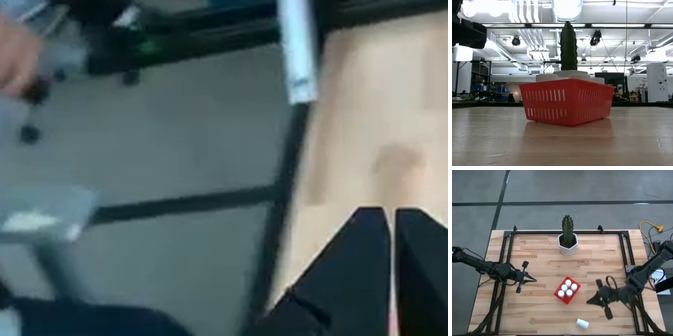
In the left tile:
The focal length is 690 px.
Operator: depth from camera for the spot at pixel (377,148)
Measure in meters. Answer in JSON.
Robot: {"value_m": 0.531}
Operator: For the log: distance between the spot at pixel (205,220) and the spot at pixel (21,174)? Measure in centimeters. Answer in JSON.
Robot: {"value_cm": 81.5}
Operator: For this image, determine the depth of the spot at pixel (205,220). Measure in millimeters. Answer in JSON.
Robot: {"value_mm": 1858}
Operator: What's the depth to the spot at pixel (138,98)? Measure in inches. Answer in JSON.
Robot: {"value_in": 97.1}
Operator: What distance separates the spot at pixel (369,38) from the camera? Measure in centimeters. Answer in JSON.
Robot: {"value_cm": 65.0}
